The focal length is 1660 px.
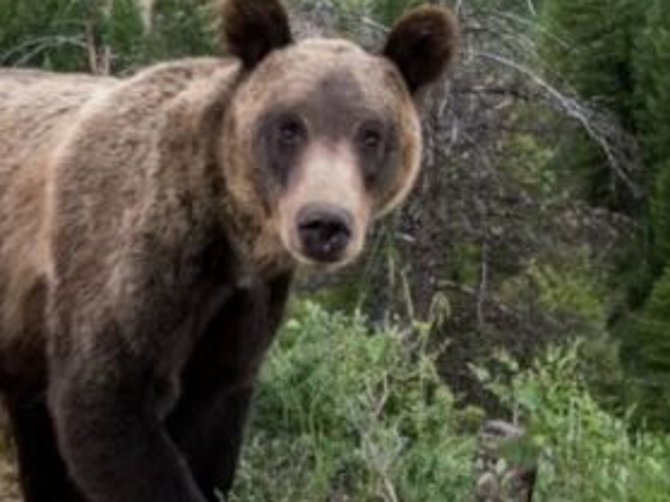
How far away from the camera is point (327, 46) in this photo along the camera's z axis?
15.5 ft

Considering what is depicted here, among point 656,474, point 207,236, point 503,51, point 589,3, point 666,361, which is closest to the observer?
point 656,474

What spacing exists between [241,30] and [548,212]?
37.4 ft

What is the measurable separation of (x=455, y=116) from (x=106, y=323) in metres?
8.16

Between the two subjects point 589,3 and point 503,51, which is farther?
point 589,3

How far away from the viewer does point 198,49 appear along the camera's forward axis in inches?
1552

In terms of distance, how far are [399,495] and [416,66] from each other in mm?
1275

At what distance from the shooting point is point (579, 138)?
44.3 metres

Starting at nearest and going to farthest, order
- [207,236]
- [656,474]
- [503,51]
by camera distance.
[656,474], [207,236], [503,51]

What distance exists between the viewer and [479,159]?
42.8 ft

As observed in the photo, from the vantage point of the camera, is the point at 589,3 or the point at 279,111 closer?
the point at 279,111

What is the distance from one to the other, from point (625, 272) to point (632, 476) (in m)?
47.7

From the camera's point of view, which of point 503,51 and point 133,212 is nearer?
point 133,212

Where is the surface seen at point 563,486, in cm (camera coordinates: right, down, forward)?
(61, 63, 452)

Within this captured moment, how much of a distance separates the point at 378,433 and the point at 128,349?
902 mm

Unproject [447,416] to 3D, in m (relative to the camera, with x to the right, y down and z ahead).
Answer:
(0.37, 0.54, 5.49)

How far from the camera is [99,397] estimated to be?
452 cm

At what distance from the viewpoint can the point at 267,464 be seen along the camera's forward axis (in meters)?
5.49

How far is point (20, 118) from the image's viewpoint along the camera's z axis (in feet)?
17.6

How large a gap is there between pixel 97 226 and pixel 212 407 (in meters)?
0.68

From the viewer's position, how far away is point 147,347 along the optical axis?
178 inches

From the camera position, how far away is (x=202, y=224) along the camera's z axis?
458 centimetres

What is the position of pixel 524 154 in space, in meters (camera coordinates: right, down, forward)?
(2.05, -1.04, 18.13)
